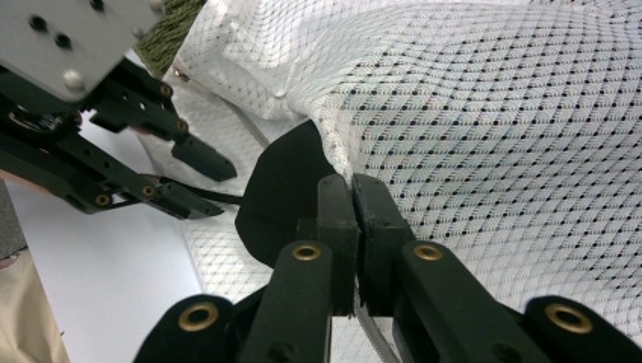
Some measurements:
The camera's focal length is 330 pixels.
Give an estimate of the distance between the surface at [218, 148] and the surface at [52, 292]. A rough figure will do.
Best guess: 0.14 meters.
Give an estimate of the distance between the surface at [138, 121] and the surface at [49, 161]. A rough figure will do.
Best guess: 0.05 meters.
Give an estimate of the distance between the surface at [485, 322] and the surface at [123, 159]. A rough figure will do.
Best guess: 0.27 meters.
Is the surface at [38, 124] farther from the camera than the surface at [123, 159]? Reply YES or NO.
NO
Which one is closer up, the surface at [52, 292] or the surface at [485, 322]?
It looks like the surface at [485, 322] is nearer.
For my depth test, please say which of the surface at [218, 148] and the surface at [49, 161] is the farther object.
The surface at [218, 148].
